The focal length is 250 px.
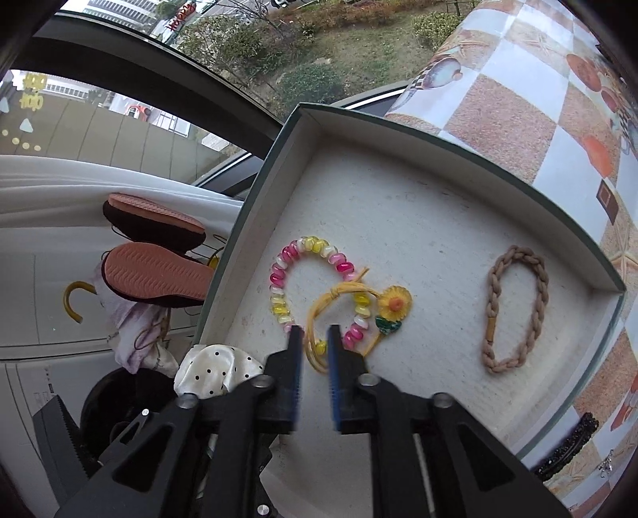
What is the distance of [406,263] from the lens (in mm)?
125

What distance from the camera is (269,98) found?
6.007ft

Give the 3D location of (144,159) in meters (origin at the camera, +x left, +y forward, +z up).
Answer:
(2.258, 2.471, 1.522)

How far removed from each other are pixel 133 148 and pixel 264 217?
3.629 meters

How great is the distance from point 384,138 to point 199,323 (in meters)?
0.171

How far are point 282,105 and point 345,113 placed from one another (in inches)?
83.04

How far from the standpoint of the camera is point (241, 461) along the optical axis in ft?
0.133

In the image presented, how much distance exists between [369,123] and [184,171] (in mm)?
3491

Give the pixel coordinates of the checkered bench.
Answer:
(518, 100)

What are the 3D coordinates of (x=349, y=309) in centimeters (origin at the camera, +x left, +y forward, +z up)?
(-2.1, 13.7, -2.1)

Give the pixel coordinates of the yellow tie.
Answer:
(335, 319)

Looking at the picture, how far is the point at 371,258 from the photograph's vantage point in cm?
13.5

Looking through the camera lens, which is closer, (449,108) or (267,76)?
(449,108)

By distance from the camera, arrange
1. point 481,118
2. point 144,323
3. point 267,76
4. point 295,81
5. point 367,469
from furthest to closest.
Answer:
point 267,76 > point 295,81 > point 144,323 > point 367,469 > point 481,118

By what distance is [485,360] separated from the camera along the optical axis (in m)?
0.100

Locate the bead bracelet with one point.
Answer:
(315, 287)

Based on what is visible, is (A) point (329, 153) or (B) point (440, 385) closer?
(B) point (440, 385)

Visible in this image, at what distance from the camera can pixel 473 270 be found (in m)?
0.108

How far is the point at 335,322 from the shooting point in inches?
5.58

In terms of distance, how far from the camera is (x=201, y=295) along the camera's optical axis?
42.7 cm

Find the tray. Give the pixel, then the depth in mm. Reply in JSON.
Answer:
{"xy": [469, 157], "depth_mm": 83}
